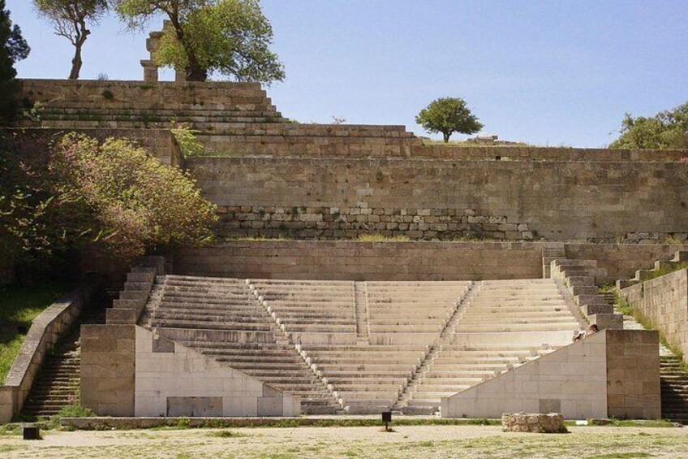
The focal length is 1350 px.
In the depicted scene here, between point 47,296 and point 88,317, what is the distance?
132 cm

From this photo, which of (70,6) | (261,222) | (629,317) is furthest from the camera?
(70,6)

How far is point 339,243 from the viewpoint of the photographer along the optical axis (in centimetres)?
3303

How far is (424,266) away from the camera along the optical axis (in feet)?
108

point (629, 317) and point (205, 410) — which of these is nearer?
point (205, 410)

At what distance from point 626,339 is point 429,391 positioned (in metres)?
3.86

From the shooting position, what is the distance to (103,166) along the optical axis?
3198 centimetres

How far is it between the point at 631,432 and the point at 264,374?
7491mm

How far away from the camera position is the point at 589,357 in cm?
2559

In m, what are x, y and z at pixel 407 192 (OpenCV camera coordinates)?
(1.76, -1.01, 37.28)

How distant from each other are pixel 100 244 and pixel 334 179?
9006 mm

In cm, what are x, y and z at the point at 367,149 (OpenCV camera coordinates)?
(70, -241, 4081)

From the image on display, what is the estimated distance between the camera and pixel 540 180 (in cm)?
3731

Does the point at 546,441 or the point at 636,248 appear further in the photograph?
the point at 636,248

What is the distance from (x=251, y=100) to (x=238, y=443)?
76.0ft

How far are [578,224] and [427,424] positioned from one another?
15.3 meters

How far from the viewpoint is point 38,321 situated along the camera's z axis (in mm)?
27234

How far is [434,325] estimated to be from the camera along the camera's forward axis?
28.7 metres

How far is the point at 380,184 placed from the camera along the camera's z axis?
122 ft

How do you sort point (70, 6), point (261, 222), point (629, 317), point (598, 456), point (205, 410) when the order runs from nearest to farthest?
point (598, 456) < point (205, 410) < point (629, 317) < point (261, 222) < point (70, 6)

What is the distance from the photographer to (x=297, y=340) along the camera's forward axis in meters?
27.5

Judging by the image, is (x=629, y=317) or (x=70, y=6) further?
(x=70, y=6)

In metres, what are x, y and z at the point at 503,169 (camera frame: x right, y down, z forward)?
(4.42, -1.66, 37.41)
